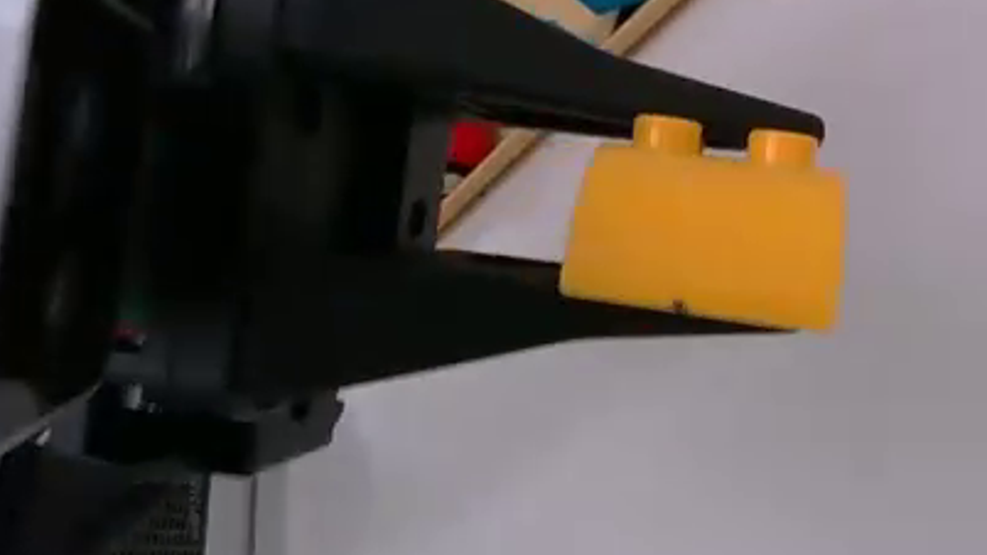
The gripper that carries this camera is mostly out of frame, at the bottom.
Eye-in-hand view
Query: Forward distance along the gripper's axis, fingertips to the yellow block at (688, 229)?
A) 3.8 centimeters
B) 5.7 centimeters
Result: A
